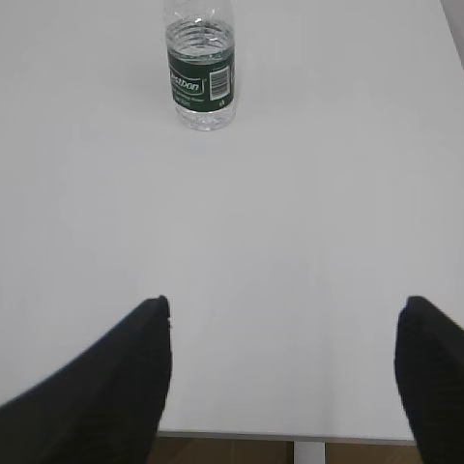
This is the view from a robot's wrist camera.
For alignment with the bottle seen at (198, 24), how should the TCP move sideways and vertically in the tool frame (inches)?
Slide 2.4 inches to the left and 2.1 inches up.
Tell me the distance from the viewpoint to the bottle seen at (198, 24). Answer in inches.
15.6 inches.
